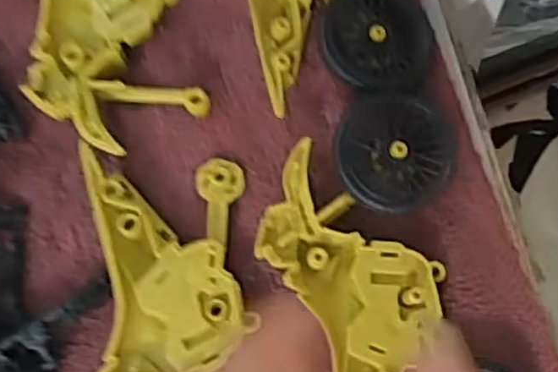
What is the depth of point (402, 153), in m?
0.206
